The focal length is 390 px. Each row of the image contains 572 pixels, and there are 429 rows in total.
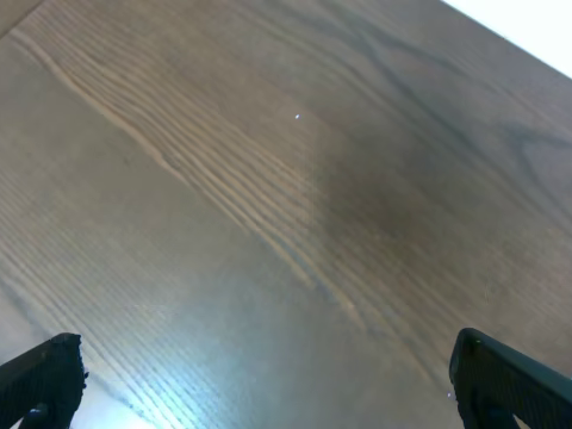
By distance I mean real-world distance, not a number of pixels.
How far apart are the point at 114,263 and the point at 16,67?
25.7cm

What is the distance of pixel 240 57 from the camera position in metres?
0.427

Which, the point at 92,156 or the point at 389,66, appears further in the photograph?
the point at 389,66

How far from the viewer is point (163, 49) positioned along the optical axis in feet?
1.393

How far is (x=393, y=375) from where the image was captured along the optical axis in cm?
35.3

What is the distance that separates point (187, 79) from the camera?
417mm

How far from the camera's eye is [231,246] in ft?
1.225

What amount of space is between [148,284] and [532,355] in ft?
1.181

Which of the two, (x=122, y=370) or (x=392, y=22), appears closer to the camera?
(x=122, y=370)

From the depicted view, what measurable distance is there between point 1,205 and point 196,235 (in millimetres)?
201

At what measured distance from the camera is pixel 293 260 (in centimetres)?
37.4

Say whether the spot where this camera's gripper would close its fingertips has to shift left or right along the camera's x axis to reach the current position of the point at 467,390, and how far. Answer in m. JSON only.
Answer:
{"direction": "right", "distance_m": 0.049}

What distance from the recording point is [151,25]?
0.432 m

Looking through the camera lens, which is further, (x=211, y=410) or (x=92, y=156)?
(x=92, y=156)

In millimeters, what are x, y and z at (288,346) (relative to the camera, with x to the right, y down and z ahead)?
(2, 120, 354)

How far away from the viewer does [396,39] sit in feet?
1.455

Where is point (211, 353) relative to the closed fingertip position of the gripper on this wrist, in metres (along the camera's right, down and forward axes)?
(-0.060, 0.093, 0.253)

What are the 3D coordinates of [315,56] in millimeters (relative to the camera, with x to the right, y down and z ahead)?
(32, -176, 433)

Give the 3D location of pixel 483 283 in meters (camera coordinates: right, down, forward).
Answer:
(0.187, 0.065, 0.380)

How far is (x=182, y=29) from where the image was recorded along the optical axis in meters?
0.433

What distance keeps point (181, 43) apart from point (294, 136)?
0.558ft

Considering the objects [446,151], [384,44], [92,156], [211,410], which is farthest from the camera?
[384,44]

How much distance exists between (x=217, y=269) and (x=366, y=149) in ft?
0.640

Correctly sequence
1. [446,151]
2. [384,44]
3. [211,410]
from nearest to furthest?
[211,410] < [446,151] < [384,44]

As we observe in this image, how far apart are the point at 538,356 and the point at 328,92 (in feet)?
1.065

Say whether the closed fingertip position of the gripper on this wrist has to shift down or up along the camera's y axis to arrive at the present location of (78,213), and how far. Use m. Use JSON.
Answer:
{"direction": "up", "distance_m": 0.034}

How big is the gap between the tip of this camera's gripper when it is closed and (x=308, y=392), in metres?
0.280
